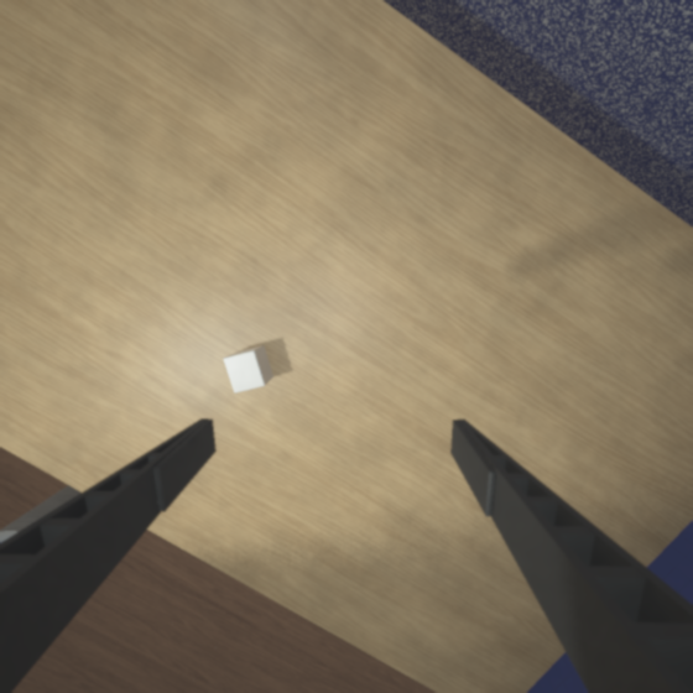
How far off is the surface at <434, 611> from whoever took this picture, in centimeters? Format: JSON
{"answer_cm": 37.9}
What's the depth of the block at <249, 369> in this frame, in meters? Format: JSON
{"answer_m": 0.299}
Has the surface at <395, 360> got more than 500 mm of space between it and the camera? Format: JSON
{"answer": false}
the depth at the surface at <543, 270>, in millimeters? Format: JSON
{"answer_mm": 309}
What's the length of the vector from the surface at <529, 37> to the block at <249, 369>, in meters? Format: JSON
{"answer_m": 0.533}
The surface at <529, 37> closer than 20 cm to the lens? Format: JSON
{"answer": false}
